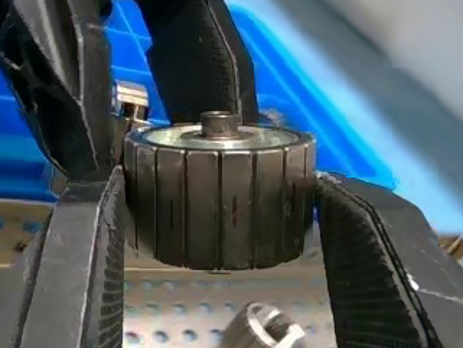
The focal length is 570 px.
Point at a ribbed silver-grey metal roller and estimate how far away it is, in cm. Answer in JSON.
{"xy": [217, 188], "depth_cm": 9.5}
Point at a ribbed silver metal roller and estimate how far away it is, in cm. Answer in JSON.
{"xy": [263, 347], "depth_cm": 23.5}
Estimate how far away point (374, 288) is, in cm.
7.2
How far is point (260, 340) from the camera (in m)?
0.236
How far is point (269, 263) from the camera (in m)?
0.098
